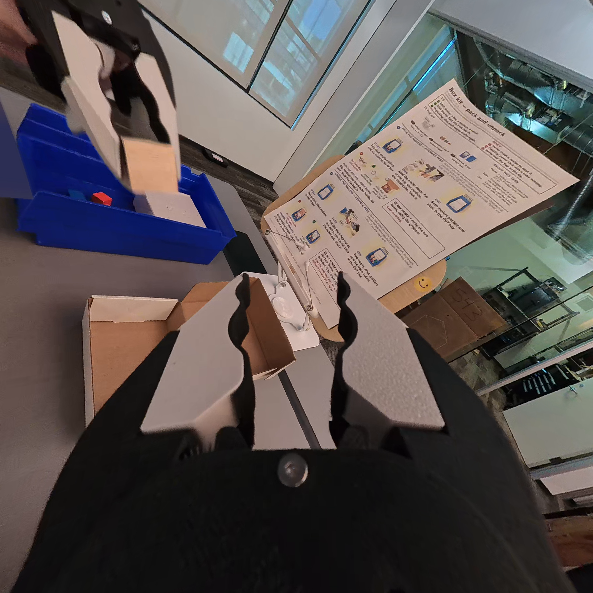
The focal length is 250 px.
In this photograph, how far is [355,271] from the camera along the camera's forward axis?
43.2cm

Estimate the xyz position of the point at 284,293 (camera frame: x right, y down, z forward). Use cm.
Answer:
(-3.2, -0.8, 66.1)

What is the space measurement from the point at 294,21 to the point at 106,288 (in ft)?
11.071

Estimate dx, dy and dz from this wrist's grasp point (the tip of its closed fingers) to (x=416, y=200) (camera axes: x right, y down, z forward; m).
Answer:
(0.206, -0.151, 0.270)

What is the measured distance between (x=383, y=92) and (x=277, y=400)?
3.801m

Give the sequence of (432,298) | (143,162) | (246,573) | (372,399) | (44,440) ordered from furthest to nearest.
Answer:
(432,298) → (44,440) → (143,162) → (372,399) → (246,573)

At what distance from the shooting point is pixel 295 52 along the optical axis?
2.616 meters

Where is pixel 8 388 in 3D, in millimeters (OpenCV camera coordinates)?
(-287, 92, 248)

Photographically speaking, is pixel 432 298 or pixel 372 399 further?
pixel 432 298

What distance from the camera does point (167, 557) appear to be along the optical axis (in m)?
0.040

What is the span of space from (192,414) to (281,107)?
3.687m

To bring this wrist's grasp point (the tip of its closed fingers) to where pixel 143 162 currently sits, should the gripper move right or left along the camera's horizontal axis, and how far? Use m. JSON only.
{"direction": "left", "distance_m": 0.129}

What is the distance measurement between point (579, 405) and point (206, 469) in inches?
187.35

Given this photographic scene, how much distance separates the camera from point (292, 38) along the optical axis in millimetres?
2520

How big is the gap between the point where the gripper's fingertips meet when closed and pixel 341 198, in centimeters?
37.8

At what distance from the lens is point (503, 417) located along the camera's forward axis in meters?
3.623

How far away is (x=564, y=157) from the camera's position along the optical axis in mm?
3916

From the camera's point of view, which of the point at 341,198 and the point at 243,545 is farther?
the point at 341,198

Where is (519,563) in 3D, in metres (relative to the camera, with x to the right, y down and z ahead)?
(0.036, 0.043, 0.040)

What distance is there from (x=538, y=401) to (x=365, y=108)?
14.948 ft

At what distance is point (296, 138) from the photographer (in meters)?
3.313

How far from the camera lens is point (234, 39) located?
7.571 feet

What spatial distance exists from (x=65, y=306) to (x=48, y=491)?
20.5 centimetres

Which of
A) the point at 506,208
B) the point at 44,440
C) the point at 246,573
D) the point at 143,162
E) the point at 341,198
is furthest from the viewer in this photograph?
the point at 341,198

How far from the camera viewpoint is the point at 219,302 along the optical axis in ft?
0.353

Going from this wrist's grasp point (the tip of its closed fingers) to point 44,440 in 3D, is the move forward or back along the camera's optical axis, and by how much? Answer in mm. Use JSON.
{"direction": "forward", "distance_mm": 88}

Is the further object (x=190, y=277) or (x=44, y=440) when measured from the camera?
(x=190, y=277)
